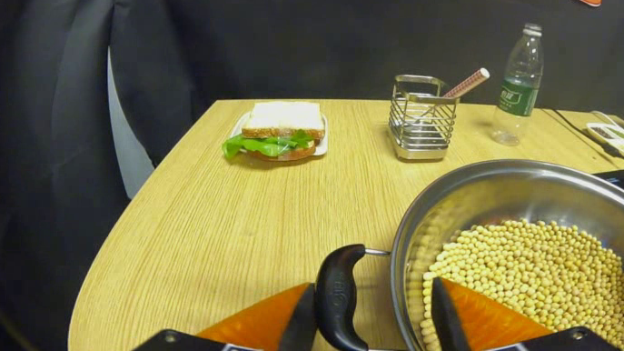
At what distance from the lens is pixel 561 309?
145 millimetres

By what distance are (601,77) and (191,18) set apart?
1289mm

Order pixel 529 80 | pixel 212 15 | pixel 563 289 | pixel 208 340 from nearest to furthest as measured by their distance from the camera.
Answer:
pixel 208 340
pixel 563 289
pixel 529 80
pixel 212 15

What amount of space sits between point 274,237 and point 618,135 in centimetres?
78.6

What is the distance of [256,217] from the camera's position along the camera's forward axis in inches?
11.77

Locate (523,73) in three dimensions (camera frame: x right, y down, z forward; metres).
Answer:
(0.333, -0.182, 0.345)

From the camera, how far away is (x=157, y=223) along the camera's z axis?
285 millimetres

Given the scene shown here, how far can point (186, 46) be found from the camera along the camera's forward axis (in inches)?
24.59

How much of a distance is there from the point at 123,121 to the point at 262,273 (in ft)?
2.08

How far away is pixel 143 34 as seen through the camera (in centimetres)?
55.3

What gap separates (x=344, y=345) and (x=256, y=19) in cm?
68.4

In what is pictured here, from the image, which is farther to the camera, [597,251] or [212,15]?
[212,15]

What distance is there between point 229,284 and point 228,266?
0.02m

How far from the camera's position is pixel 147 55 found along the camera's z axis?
1.938 feet

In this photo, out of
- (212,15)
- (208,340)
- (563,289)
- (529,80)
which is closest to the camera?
(208,340)

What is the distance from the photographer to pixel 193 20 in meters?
0.57

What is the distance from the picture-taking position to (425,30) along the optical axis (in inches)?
21.91

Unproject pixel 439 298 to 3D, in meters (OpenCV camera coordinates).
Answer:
(0.058, 0.070, 0.121)

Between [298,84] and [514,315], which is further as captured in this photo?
[298,84]

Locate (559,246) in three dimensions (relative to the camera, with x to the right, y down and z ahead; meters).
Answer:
(0.235, 0.090, 0.201)

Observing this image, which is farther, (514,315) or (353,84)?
(353,84)

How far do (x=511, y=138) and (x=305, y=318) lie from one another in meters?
0.48

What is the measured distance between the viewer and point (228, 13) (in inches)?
22.05
